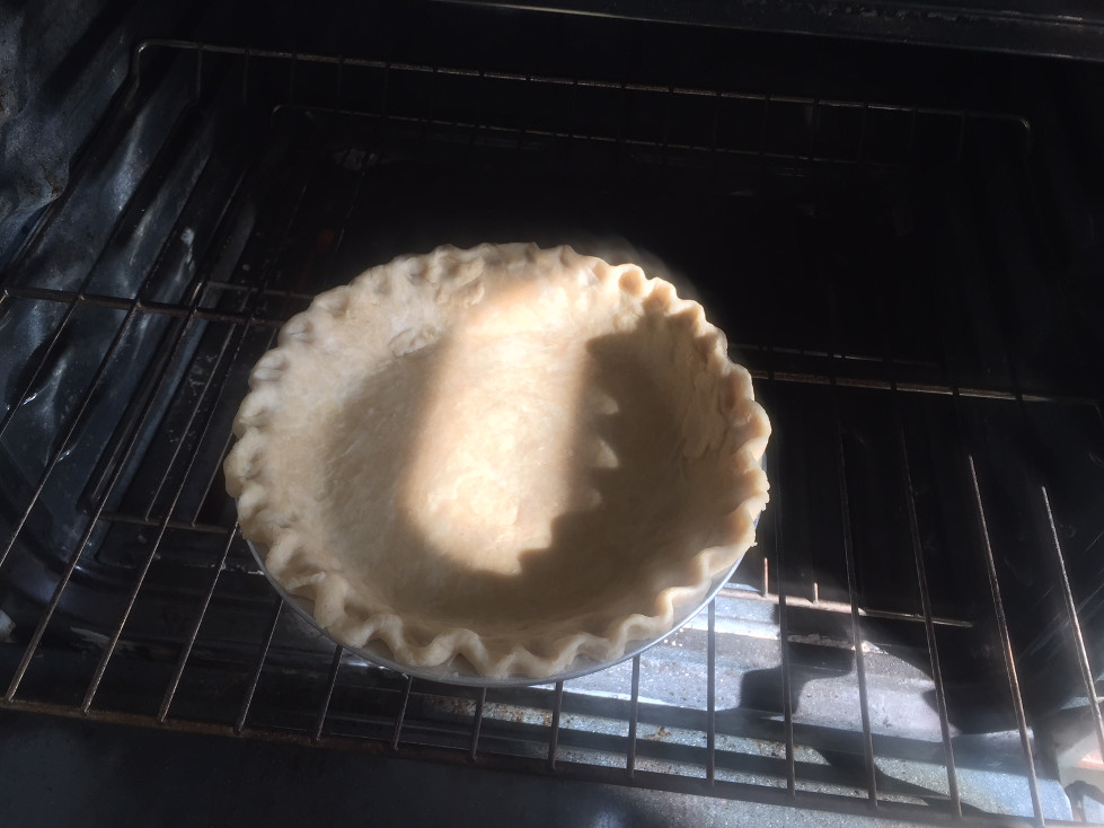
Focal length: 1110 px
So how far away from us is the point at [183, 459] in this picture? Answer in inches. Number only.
24.7

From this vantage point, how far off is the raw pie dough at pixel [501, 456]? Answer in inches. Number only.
20.4

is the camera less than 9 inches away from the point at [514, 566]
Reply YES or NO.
NO

